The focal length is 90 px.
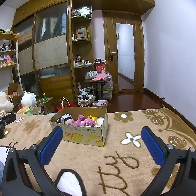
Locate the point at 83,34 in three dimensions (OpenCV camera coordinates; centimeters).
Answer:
(-26.7, -109.0, 131.8)

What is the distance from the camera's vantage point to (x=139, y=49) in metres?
1.77

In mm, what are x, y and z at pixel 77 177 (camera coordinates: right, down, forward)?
(-73, 265, 220)

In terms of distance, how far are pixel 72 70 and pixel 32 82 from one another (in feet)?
3.16

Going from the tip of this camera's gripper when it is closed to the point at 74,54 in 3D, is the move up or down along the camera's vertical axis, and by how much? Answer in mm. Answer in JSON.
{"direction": "up", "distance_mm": 751}

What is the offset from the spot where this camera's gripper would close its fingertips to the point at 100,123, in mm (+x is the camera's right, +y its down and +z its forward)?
(3, 75, 288)

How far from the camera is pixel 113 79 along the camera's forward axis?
203.8 centimetres

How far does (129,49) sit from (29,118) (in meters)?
2.16

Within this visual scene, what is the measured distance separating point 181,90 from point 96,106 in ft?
4.34

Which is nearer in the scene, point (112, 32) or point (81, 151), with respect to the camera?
point (81, 151)

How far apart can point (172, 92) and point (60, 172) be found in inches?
65.16

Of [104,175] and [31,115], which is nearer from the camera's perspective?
[104,175]

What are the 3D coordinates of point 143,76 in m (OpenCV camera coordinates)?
(1.103, -0.521, 2.024)

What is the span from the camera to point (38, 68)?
1.31 metres

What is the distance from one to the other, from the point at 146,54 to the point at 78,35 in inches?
61.40

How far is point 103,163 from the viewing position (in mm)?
275

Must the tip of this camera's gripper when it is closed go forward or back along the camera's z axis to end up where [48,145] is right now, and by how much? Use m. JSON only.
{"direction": "back", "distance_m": 0.058}

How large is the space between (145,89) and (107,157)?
2.17 meters

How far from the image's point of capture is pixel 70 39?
3.806 ft

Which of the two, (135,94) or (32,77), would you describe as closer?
(32,77)

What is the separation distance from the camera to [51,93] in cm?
157.4

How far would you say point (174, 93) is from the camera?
1084mm

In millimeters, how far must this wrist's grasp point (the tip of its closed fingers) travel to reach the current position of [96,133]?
216

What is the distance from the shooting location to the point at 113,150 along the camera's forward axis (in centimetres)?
32.4

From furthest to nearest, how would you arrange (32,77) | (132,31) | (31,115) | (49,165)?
(132,31)
(32,77)
(31,115)
(49,165)

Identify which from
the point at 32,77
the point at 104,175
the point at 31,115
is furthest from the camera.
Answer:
the point at 32,77

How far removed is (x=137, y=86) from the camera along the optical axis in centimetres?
213.2
